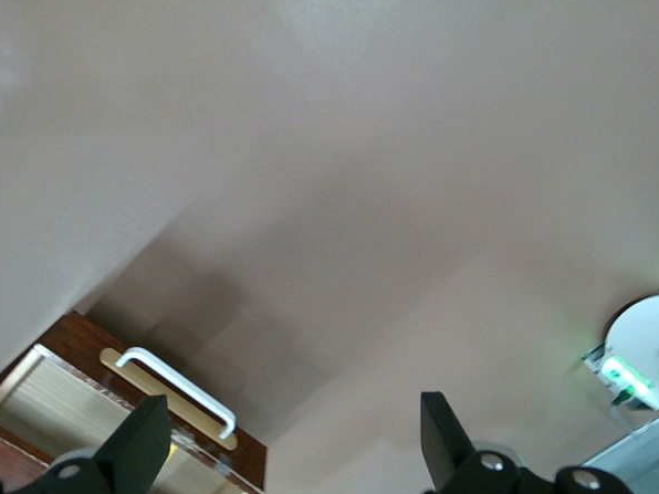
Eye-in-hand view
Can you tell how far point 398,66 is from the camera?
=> 21.0 inches.
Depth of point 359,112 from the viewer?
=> 21.7 inches.
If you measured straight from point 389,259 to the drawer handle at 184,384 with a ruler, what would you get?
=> 12.7 inches.
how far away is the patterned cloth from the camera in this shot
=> Can't see any patterned cloth.
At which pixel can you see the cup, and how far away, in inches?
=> Not found.
